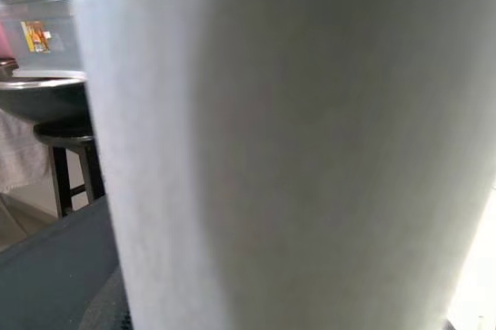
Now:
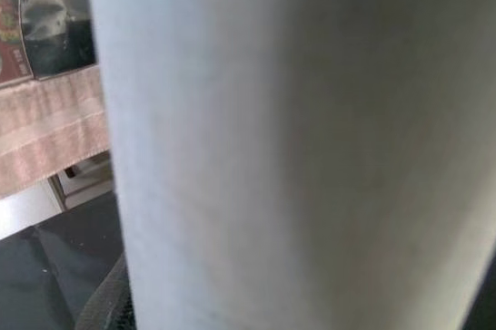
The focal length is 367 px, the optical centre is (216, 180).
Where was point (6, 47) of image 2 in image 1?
out of view
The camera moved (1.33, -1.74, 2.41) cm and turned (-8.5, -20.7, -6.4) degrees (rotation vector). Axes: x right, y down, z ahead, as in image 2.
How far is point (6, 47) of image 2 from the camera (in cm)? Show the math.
In image 1: out of view, so can't triangulate
Estimated depth ≈ 71.1 cm
